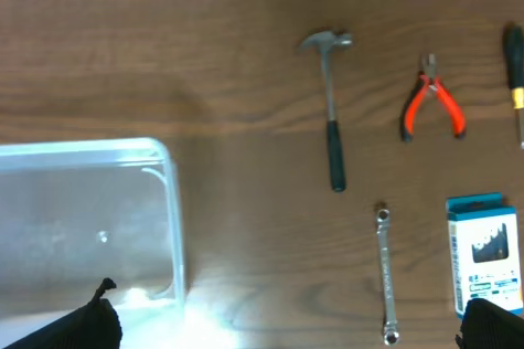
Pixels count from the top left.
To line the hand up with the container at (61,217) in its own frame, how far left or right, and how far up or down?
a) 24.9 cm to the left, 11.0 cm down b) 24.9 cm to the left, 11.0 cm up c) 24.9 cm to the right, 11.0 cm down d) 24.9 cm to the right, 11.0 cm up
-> a)
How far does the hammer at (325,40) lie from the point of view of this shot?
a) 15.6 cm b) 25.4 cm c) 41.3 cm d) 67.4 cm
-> c)
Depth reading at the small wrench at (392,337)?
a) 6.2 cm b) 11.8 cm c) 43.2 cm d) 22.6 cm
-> c)
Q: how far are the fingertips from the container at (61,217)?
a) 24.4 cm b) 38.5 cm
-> b)
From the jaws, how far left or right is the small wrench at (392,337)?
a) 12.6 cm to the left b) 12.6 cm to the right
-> b)
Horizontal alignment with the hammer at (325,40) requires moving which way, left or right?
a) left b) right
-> b)
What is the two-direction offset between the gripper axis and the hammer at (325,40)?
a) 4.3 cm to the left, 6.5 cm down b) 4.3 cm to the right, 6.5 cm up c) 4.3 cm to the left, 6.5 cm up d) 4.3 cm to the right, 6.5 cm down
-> b)
